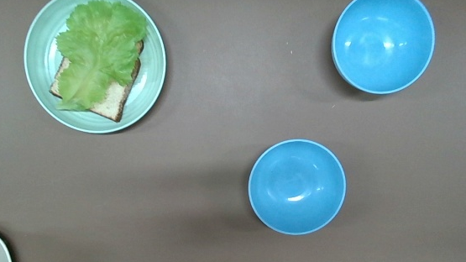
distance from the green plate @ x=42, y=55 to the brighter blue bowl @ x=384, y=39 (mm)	491
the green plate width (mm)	201
